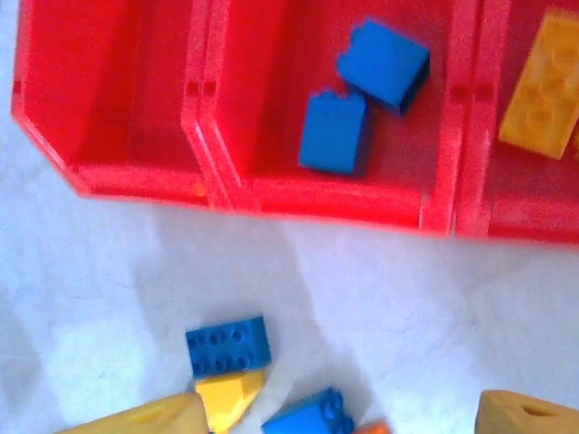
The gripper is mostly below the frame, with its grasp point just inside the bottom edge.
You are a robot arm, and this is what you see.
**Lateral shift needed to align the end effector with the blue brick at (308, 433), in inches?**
Left by 0.6 inches

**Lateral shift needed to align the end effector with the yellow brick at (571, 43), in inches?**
Right by 4.4 inches

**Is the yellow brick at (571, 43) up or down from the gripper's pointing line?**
Up

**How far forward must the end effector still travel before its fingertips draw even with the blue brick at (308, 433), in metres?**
0.103 metres

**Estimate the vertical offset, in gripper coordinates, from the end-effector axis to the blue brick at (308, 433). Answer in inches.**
Down by 4.9 inches

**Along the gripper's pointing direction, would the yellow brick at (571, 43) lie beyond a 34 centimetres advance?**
No

